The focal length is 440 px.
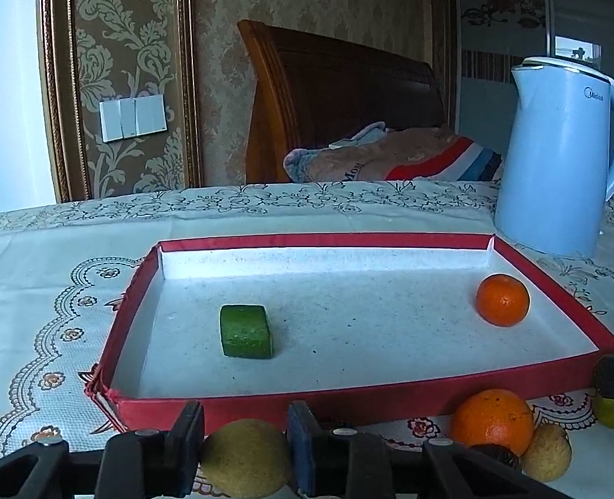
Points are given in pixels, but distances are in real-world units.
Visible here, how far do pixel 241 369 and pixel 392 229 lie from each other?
0.957 feet

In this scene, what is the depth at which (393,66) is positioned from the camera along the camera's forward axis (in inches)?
79.64

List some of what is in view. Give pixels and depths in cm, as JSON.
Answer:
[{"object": "pale blue kettle", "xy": [562, 156], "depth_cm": 44.9}, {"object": "red tray", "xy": [368, 403], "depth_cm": 20.6}, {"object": "round tan fruit", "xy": [246, 459], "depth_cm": 11.7}, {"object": "small orange", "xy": [503, 300], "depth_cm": 30.4}]

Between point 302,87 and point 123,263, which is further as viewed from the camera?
point 302,87

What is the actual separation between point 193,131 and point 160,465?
1.068 m

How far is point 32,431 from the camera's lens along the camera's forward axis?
7.48 inches

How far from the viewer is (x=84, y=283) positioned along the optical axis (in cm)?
35.3

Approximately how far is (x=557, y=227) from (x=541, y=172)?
0.219 feet

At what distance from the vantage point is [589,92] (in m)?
0.412

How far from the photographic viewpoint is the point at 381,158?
129.5 cm

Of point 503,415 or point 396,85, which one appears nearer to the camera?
point 503,415

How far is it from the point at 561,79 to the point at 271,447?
0.504 metres

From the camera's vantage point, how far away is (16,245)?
43.5 centimetres

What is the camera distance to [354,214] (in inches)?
21.38

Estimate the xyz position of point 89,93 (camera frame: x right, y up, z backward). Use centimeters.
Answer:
(-43.2, 33.5, -78.9)

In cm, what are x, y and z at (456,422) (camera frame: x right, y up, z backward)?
(7.5, -8.1, -19.4)

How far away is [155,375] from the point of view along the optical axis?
9.59 inches

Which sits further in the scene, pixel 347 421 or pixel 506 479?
pixel 347 421
